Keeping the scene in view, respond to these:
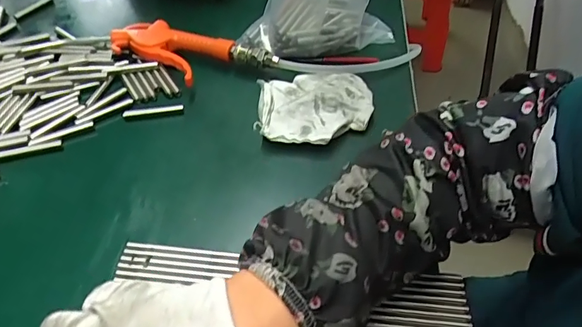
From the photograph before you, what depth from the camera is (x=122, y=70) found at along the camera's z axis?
0.485 metres

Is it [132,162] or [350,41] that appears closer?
[132,162]

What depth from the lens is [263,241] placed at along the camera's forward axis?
261 millimetres

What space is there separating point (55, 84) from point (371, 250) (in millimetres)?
383

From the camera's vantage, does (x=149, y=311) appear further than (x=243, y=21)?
No

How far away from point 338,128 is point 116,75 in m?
0.252

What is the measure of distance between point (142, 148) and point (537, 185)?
1.064 feet

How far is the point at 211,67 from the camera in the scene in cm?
49.3

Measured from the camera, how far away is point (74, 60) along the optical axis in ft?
1.584

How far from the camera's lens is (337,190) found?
0.270 meters

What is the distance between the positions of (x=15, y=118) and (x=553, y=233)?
0.465 m

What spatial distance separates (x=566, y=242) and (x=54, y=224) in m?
0.368

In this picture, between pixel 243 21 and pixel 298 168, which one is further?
pixel 243 21

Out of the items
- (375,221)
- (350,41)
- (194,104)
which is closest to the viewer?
(375,221)

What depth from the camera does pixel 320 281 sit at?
23.2 cm

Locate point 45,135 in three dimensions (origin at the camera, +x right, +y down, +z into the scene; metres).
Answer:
(-0.230, -0.026, 0.419)

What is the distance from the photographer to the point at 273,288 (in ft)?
0.766

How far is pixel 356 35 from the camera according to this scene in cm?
52.1

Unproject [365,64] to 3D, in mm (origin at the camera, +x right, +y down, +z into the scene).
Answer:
(81, -108, 486)

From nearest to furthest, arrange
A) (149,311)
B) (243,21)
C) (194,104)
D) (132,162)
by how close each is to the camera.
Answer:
(149,311) < (132,162) < (194,104) < (243,21)

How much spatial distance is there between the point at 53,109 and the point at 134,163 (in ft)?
0.393

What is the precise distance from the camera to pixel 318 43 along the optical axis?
495mm

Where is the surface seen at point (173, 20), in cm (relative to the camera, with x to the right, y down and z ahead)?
(-19.3, -23.5, 73.2)
